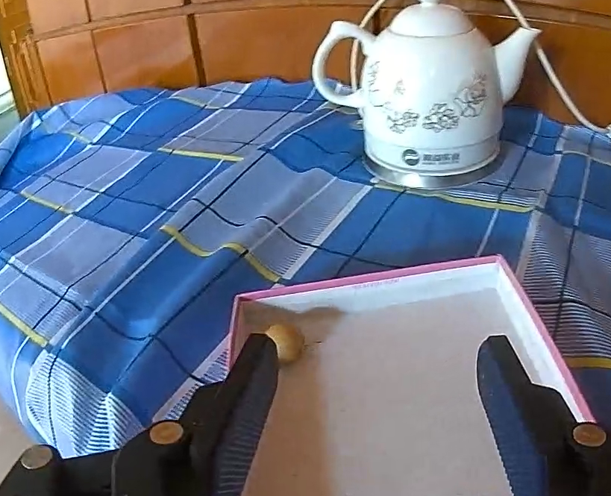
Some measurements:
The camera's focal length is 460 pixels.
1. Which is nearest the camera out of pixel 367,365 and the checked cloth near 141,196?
Pixel 367,365
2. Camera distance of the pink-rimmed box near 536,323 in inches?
9.8 inches
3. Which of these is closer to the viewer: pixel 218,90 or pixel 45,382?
Pixel 45,382
